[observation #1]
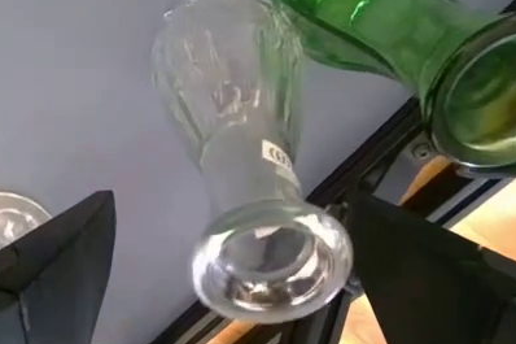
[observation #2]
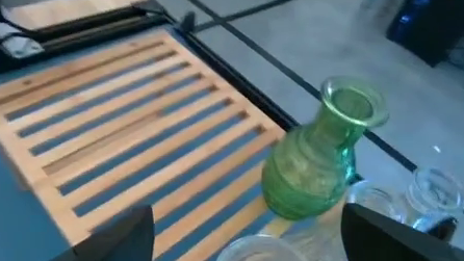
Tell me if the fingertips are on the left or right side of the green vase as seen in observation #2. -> left
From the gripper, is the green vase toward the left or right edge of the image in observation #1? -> right
